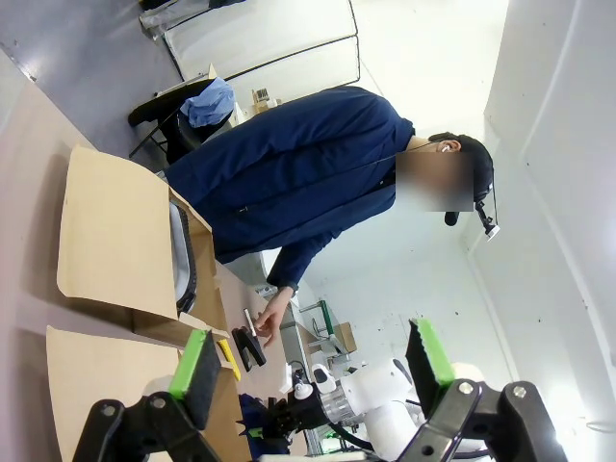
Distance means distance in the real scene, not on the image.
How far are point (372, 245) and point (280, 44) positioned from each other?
2306 mm

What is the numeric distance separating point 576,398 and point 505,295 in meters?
1.338

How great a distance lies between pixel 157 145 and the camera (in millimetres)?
2208

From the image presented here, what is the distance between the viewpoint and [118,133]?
174.5 centimetres

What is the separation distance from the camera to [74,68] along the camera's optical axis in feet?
4.551

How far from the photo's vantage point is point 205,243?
697mm

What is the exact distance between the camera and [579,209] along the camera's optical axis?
1747mm

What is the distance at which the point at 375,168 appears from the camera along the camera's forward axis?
88.9 centimetres

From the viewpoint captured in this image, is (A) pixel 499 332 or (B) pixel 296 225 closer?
(B) pixel 296 225

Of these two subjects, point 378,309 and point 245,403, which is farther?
point 378,309

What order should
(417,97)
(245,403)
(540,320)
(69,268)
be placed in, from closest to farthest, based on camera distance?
(69,268) → (245,403) → (540,320) → (417,97)

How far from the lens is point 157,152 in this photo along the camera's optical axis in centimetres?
219.2

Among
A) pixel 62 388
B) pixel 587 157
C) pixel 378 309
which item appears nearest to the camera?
pixel 62 388

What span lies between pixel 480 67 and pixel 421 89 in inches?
24.67

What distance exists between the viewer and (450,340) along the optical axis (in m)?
3.288

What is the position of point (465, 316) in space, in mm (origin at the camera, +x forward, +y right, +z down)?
(3384, 1671, 849)

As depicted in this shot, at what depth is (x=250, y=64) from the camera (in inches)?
113.66

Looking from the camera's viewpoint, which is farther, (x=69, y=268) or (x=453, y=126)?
(x=453, y=126)

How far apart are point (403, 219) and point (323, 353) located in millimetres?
1832

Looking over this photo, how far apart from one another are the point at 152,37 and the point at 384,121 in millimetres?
2542

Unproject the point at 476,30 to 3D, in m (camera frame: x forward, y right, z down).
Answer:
(2.384, 1.453, -1.768)

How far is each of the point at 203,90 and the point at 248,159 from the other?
1414 mm

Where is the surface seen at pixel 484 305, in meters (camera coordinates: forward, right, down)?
(3.388, 1.907, 0.749)
